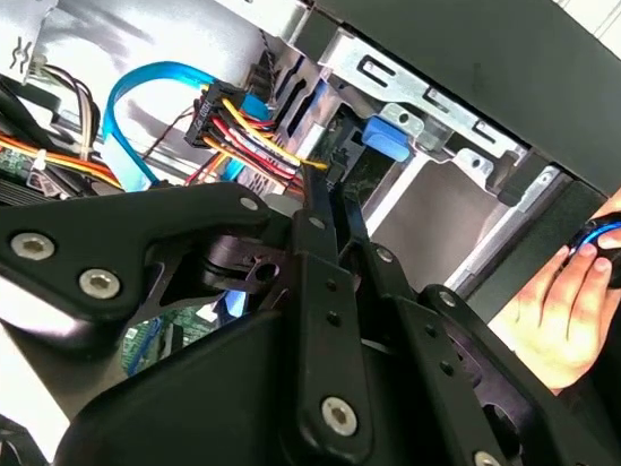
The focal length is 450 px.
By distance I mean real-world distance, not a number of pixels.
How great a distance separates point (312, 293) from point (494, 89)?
9.6 centimetres

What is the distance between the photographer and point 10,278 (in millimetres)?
62

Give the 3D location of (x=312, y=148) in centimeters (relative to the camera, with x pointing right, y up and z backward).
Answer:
(0.1, 3.2, -16.8)

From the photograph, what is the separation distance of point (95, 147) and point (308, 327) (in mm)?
220

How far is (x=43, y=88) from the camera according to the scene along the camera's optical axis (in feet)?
0.88

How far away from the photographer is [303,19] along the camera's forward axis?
124 millimetres

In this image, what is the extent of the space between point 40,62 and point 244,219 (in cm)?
20.0

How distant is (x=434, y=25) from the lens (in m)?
0.13

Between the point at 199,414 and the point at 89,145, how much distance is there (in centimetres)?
21.1

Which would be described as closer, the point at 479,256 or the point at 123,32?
the point at 479,256

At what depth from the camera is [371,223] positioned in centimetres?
18.1

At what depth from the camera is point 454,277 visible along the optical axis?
18.7cm

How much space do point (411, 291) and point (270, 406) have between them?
0.192 ft

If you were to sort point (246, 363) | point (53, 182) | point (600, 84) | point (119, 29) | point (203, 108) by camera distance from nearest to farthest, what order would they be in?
point (246, 363) < point (600, 84) < point (203, 108) < point (53, 182) < point (119, 29)

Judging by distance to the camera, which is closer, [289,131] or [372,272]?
[372,272]

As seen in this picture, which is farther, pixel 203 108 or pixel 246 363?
pixel 203 108

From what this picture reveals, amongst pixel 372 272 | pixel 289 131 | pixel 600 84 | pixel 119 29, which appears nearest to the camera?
pixel 372 272

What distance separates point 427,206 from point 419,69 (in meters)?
0.13

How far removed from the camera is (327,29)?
12.6 cm

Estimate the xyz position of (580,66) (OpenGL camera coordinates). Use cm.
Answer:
(8.4, 5.2, -14.1)

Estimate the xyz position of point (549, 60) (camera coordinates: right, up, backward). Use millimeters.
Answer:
(73, 53, -138)

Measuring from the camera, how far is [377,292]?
0.11m

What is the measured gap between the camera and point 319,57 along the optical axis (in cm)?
13.0
